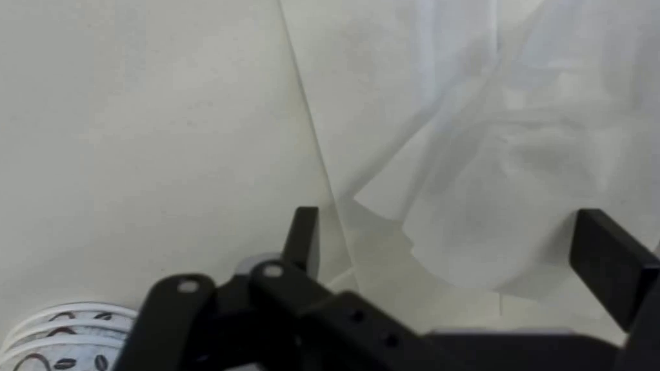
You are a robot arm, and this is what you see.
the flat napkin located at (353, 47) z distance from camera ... 18.9 cm
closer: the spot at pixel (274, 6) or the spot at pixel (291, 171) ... the spot at pixel (274, 6)
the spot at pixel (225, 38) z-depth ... 18.1 cm
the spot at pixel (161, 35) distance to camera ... 17.8 cm
